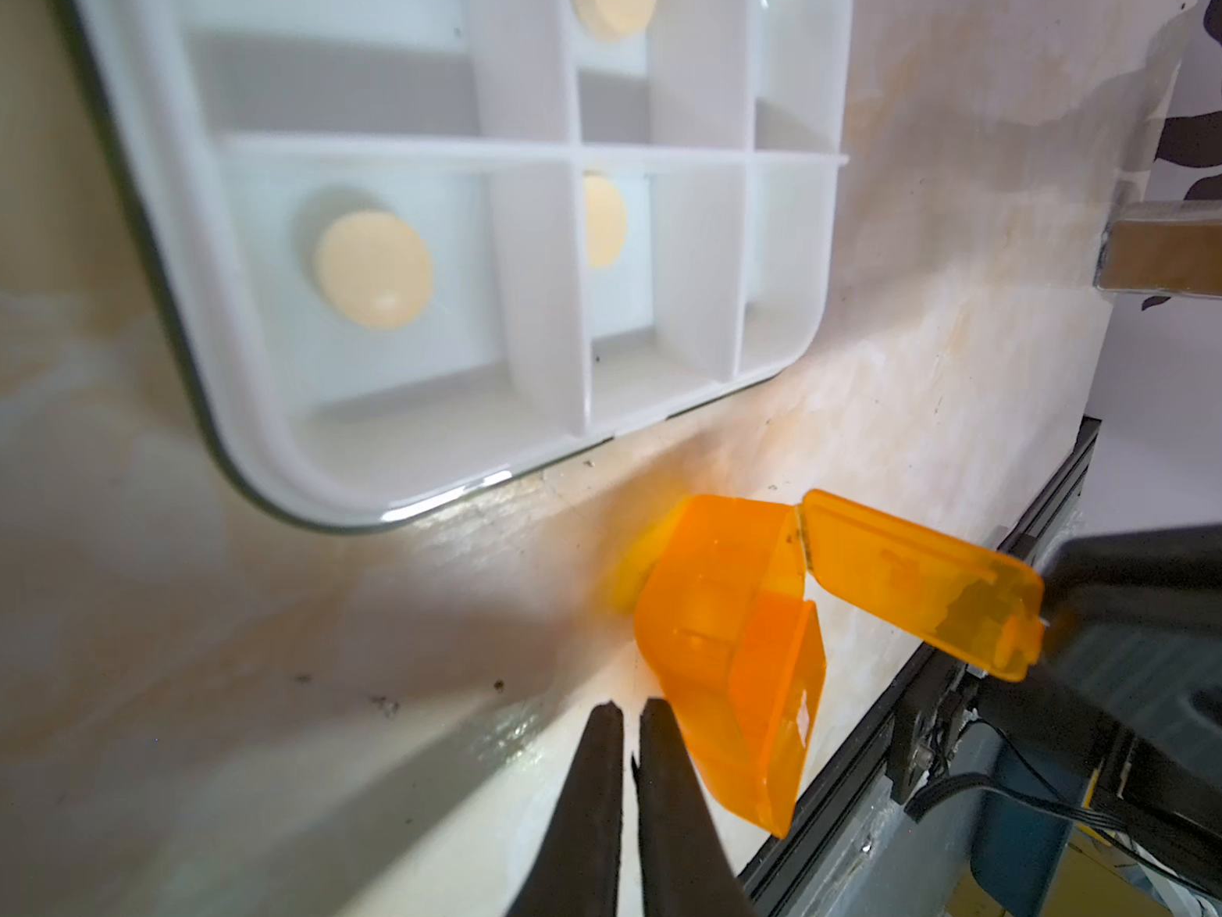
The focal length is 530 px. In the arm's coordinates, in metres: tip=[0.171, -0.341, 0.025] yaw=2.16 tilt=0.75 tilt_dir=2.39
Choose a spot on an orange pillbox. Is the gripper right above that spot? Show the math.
Orange pillbox: at (731, 638)
Where the gripper would land: (578, 697)
Offset right in the image ≈ 0.015 m
Offset up in the image ≈ 0.020 m
Image right, in the arm's axes = (cos(yaw), sin(yaw)) = (cos(2.16), sin(2.16)) = (-0.556, 0.831)
Image up, in the arm's axes = (-sin(yaw), cos(yaw)) = (-0.831, -0.556)
Move = offset right × image right + offset up × image up = 0.015 × (-0.556, 0.831) + 0.020 × (-0.831, -0.556) = (-0.025, 0.001) m
Goal = tip + move = (0.171, -0.341) + (-0.025, 0.001) = (0.146, -0.340) m
Distance to move = √((-0.025)² + 0.001²) = 0.025 m
Lined up (within 0.02 m)? 0.025 ≥ 0.02, so no
